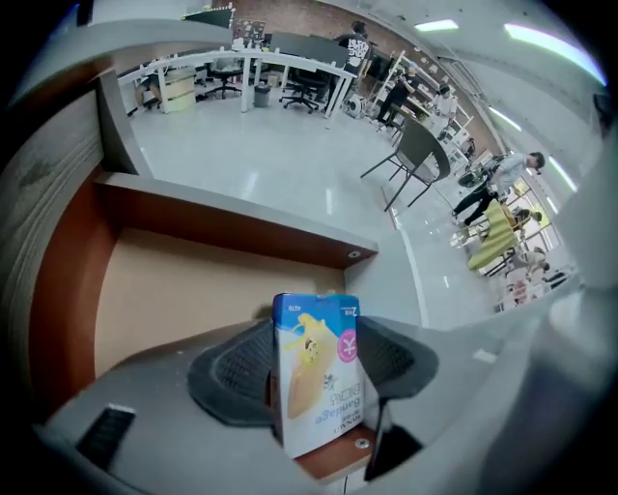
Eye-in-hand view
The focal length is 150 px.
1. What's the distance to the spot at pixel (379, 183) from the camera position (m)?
1.395 metres.
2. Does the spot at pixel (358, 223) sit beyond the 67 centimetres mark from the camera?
Yes.
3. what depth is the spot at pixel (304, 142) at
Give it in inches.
Somewhere near 52.1 inches.
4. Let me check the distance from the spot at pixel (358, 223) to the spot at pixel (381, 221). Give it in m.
They're about 0.257 metres apart.
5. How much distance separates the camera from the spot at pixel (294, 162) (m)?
1.127 metres, roughly.
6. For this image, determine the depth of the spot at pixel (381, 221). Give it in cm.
The spot at pixel (381, 221) sits about 112.9 centimetres away.
